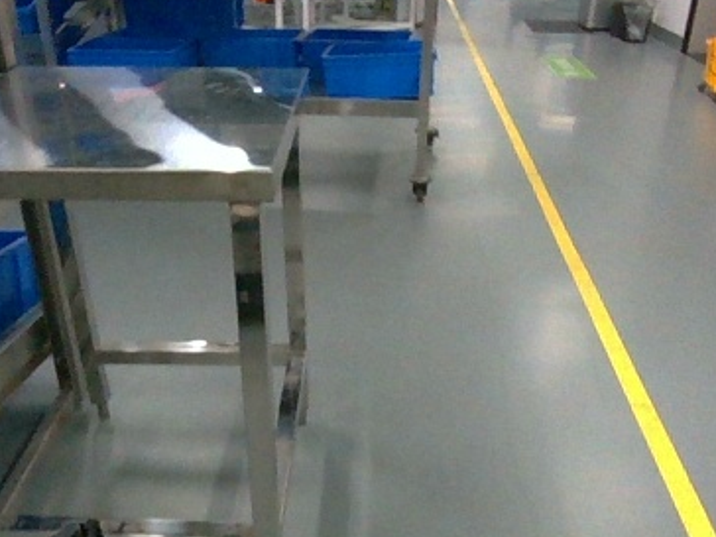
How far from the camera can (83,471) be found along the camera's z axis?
1634 millimetres

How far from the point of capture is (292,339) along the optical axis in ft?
5.601

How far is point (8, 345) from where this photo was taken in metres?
1.551

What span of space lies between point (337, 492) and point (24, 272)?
0.859 meters

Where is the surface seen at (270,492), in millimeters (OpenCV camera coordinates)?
(-132, 336, 1149)

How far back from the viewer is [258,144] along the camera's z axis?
1.043 m

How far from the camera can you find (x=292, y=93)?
4.320 feet

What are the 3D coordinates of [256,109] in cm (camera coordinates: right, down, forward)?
(-15.3, -23.6, 121.6)

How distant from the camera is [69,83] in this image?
1.391 m

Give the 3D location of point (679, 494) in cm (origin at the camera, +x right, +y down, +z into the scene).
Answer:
(65.9, 46.4, 158.2)

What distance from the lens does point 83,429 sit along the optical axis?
1.774 m

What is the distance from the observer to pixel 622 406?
74.37 inches

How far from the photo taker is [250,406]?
3.543ft
